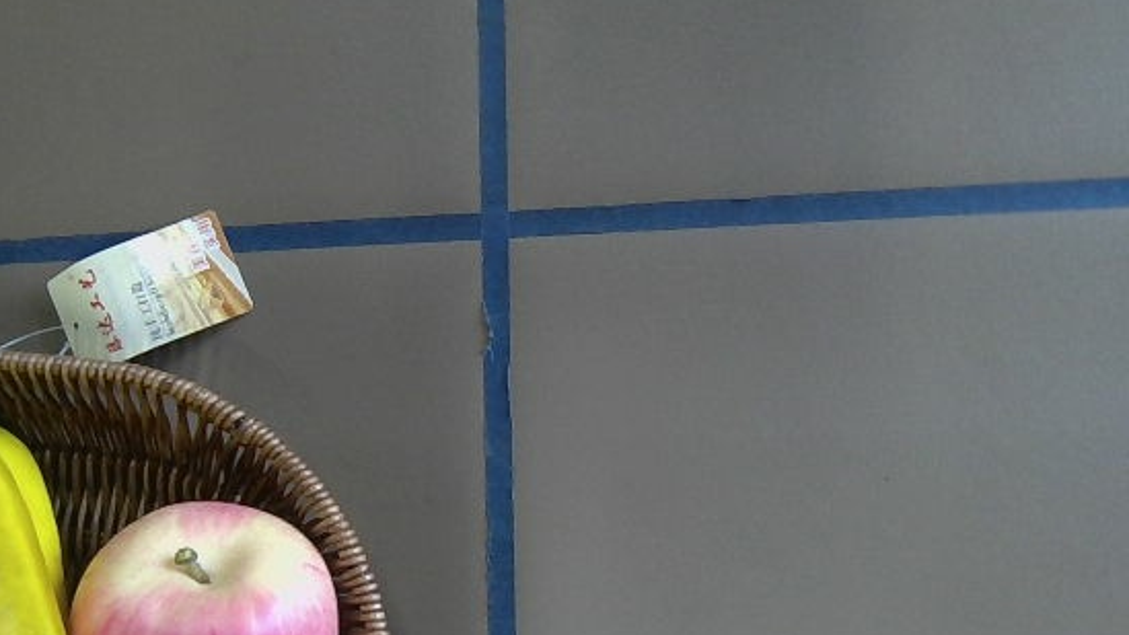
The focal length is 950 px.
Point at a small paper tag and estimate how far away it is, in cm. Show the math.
Pixel: (147, 290)
Edges: (60, 326), (233, 259)
Apparent span = sqrt((233 - 60)**2 + (326 - 259)**2) = 186 px
Real span ~ 7.2 cm
Depth = focal length * real span / apparent span = 950 * 7.2 / 186 = 36.8 cm
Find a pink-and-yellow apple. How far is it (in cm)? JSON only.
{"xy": [204, 633], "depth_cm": 27.6}
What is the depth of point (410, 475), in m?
0.357
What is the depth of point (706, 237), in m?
0.342
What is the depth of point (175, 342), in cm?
36.8
